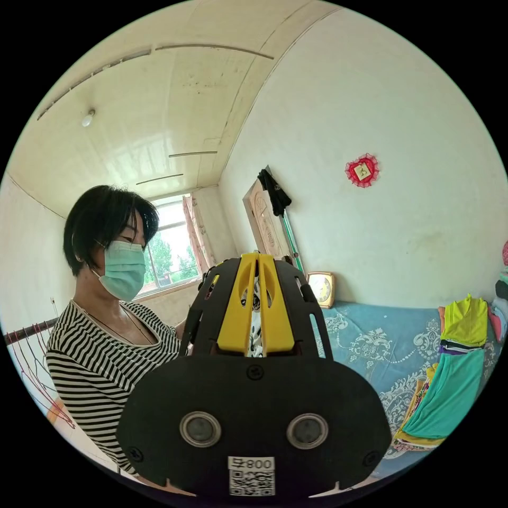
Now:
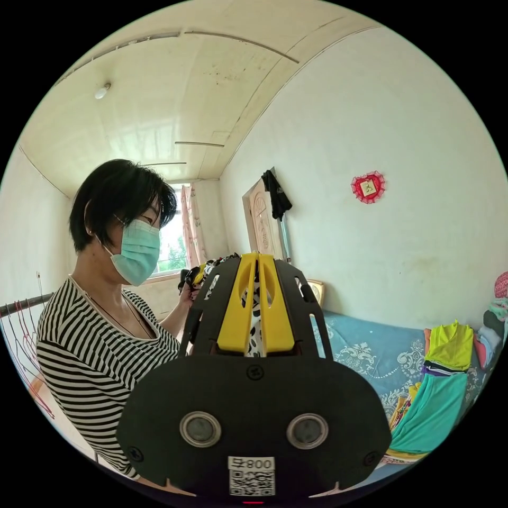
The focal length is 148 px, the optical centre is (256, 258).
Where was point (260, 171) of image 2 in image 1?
[255, 171]
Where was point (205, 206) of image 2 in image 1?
[207, 213]
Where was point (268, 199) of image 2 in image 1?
[267, 198]
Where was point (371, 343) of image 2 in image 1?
[386, 327]
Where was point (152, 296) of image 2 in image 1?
[168, 307]
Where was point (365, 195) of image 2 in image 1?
[360, 179]
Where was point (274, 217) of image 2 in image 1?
[275, 214]
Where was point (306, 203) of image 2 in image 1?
[305, 197]
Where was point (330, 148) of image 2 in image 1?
[320, 138]
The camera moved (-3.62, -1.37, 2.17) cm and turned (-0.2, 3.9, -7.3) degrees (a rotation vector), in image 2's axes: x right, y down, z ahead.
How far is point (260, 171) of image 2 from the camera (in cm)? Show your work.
Same point in image 1: (255, 171)
Lens distortion: too large to triangulate
Estimated depth ≈ 204.7 cm
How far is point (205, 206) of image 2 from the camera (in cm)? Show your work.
Same point in image 1: (207, 213)
Lens distortion: small
Corrected for the turn = (207, 213) rotated by (0.2, -3.9, 7.3) degrees = (202, 205)
Shift in x = 202 - 205 = -3 px, too small to triangulate
Estimated depth ≈ 348.5 cm
